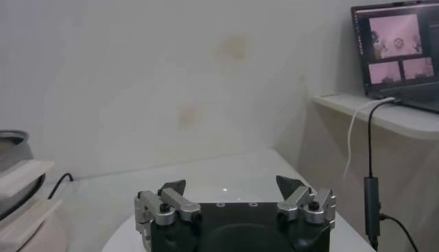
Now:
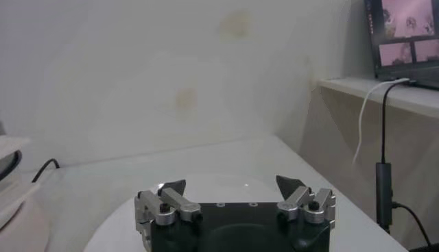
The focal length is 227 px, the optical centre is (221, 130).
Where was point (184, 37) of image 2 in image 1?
[186, 61]
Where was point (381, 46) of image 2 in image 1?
[370, 65]
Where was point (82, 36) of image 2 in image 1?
[95, 63]
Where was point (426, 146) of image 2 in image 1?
[423, 157]
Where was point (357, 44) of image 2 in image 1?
[349, 62]
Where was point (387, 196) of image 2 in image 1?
[374, 208]
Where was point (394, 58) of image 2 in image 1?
[384, 76]
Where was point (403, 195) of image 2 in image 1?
[403, 205]
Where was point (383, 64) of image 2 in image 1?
[372, 82]
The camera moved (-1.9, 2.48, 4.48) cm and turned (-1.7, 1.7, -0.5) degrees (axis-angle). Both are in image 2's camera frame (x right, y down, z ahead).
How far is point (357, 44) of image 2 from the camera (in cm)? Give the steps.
In image 1: (349, 62)
Lens distortion: small
With the camera's turn undone = (349, 62) rotated by (1.7, -1.7, 0.5) degrees = (342, 57)
Shift in x = 342 - 357 = -15 px
Pixels from centre = 342 - 221 = 121 px
Depth = (focal length * move right - pixels from centre * move ahead) / shift = (227 * (-1.9) - 121 * 4.48) / (-15) = (-431.3 - 542.08) / (-15) = -973.38 / (-15) = 64.9 cm
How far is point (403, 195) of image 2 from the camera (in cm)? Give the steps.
In image 1: (403, 205)
Lens distortion: small
With the camera's turn undone = (403, 205) rotated by (1.7, -1.7, 0.5) degrees = (390, 197)
Shift in x = 390 - 403 = -13 px
Pixels from centre = 390 - 221 = 169 px
Depth = (focal length * move right - pixels from centre * move ahead) / shift = (227 * (-1.9) - 169 * 4.48) / (-13) = (-431.3 - 757.12) / (-13) = -1188.42 / (-13) = 91.4 cm
